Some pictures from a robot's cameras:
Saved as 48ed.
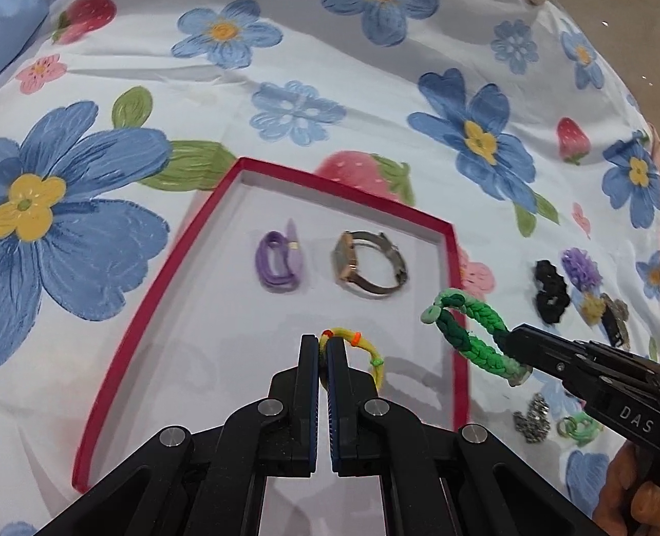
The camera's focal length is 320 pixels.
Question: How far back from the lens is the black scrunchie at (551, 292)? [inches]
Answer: 11.5 inches or so.

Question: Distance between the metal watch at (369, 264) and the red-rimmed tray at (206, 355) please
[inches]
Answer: ~5.9 inches

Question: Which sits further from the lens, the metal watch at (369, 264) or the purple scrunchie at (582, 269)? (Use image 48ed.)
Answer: The purple scrunchie is deeper.

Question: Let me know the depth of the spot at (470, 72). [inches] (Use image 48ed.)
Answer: 16.7 inches or so.

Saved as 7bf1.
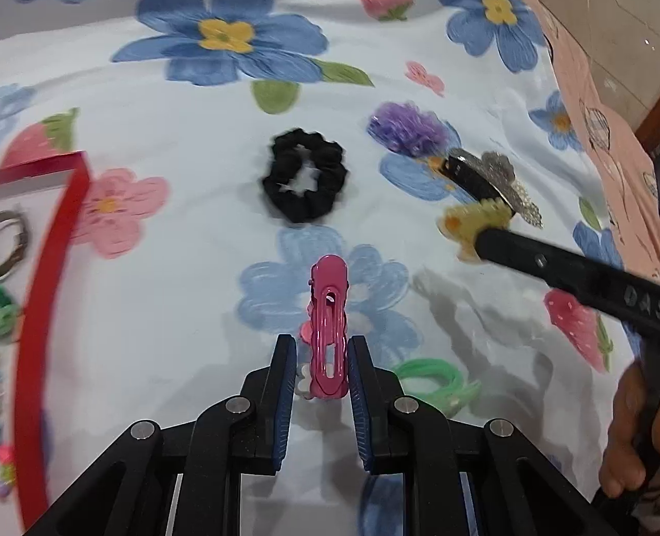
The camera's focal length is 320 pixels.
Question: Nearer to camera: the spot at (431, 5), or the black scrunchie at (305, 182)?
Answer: The closer one is the black scrunchie at (305, 182).

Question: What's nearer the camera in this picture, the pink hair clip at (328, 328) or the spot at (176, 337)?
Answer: It's the pink hair clip at (328, 328).

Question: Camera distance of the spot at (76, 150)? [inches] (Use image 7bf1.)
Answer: I'd estimate 7.4 inches.

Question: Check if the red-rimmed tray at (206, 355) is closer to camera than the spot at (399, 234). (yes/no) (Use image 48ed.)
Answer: yes

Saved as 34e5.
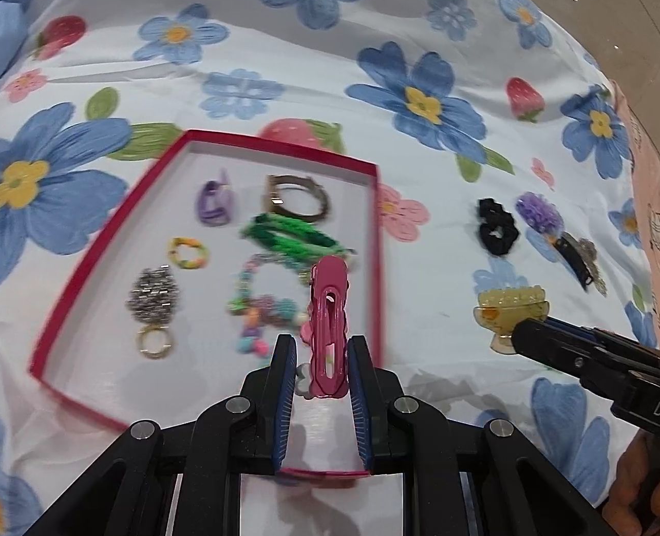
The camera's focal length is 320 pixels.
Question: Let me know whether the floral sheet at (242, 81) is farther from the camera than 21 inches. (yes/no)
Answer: no

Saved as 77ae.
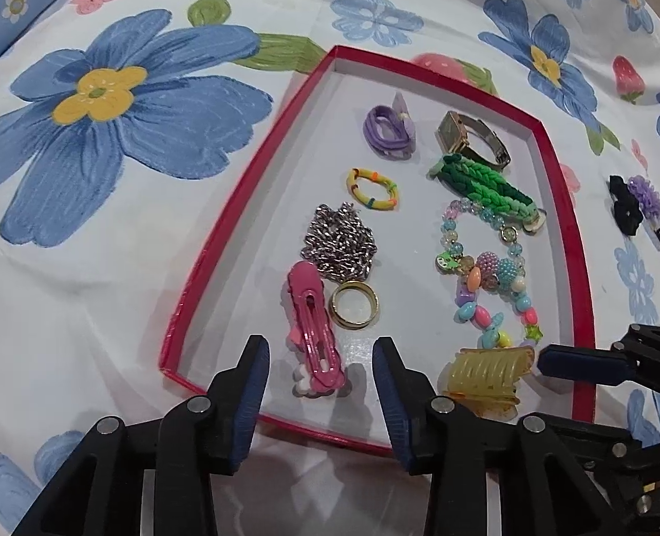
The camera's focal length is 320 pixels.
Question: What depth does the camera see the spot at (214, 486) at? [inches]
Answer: I'd say 4.0 inches.

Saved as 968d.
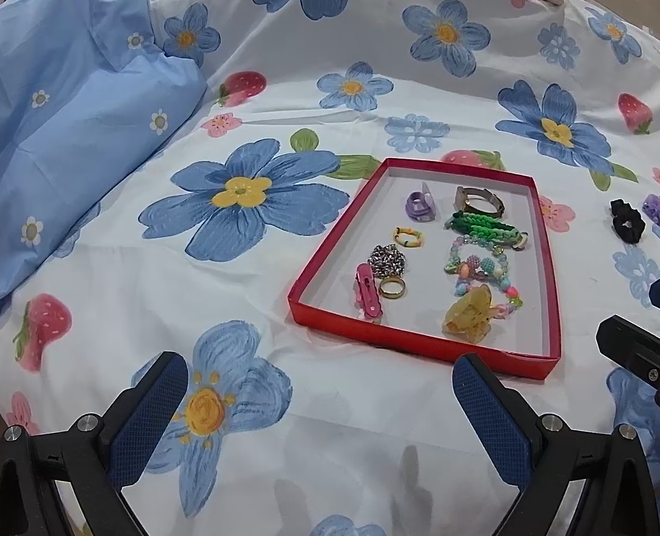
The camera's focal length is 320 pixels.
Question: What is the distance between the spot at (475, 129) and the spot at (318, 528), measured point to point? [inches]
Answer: Estimated: 22.8 inches.

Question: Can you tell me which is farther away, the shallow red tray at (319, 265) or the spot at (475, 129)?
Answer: The spot at (475, 129) is further away.

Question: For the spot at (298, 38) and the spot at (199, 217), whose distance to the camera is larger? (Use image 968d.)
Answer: The spot at (298, 38) is further away.

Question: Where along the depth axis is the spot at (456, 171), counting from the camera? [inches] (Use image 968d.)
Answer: That's 15.8 inches.

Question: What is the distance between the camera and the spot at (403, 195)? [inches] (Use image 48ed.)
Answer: Estimated at 12.8 inches.

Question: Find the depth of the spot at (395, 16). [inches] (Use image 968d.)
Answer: It's 17.9 inches away.

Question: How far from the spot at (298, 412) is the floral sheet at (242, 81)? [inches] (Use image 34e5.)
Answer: approx 16.1 inches

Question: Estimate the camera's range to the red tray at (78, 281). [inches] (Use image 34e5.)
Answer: The camera is 6.7 inches from the red tray at (78, 281).

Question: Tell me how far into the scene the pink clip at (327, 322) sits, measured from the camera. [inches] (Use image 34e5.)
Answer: The camera is 5.0 inches from the pink clip at (327, 322).

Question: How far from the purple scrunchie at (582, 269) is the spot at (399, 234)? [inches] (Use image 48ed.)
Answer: That's roughly 12.9 inches.

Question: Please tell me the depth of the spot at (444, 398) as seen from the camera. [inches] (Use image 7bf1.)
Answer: Looks like 6.0 inches.

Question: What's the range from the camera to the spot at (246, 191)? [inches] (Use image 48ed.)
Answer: Somewhere near 10.8 inches.

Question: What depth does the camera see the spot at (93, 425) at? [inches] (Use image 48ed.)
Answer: Maybe 4.6 inches.

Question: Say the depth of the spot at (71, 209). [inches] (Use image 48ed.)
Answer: 7.5 inches.

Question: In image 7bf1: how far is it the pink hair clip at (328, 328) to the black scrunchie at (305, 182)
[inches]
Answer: The distance is about 4.8 inches.

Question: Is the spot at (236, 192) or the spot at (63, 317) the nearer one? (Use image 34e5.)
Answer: It looks like the spot at (63, 317) is nearer.

